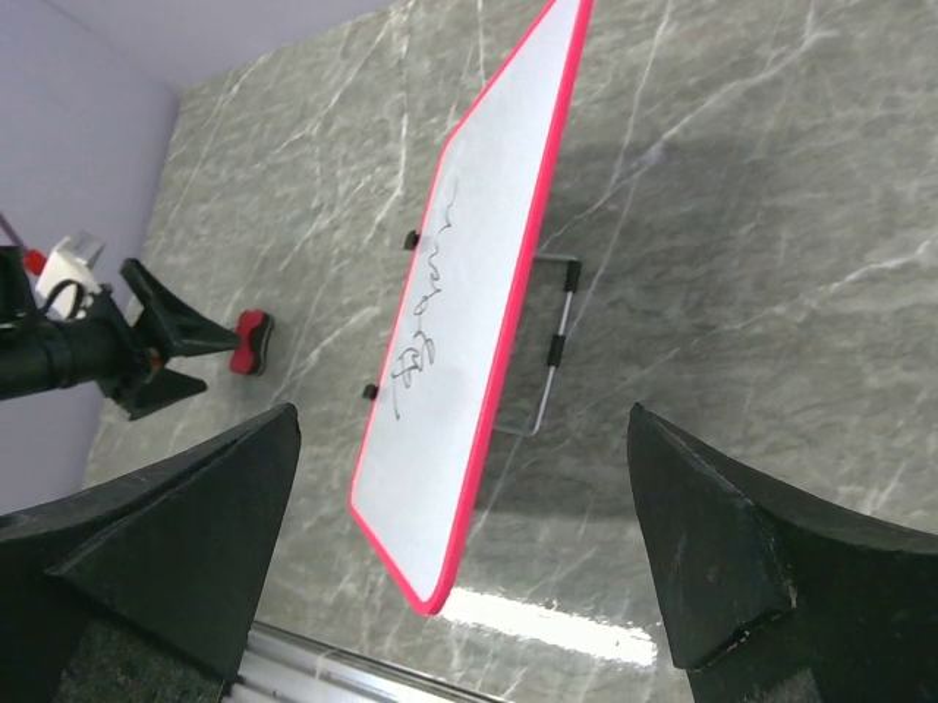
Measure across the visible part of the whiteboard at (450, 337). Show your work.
True span ≈ 34.7 cm
Opposite edges: (393, 576), (522, 39)
Span in the image = √((522 - 393)² + (576 - 39)²) = 552 px
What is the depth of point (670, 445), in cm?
11.5
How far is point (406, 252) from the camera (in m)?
0.576
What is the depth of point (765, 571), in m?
0.077
